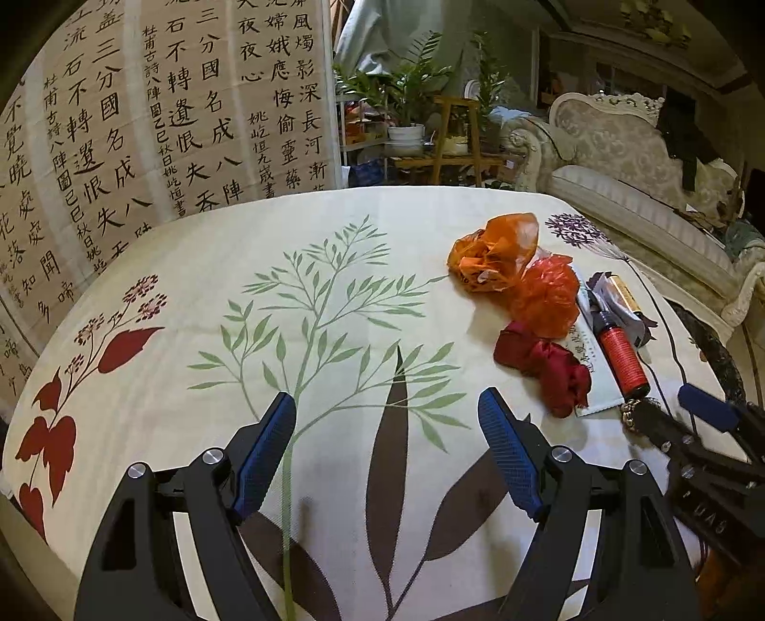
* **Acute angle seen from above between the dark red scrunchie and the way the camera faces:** 24°
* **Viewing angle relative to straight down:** 48°
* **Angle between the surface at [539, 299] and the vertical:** 20°
